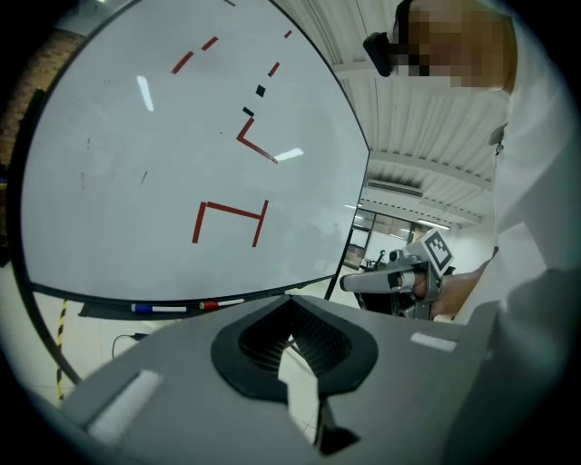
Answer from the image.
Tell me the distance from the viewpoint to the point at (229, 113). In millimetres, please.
206
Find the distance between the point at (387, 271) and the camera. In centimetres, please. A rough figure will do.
16
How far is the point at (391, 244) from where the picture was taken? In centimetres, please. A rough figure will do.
377
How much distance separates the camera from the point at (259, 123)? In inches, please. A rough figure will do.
10
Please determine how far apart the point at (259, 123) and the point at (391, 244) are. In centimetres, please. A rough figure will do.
483
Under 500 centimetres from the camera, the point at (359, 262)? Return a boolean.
True
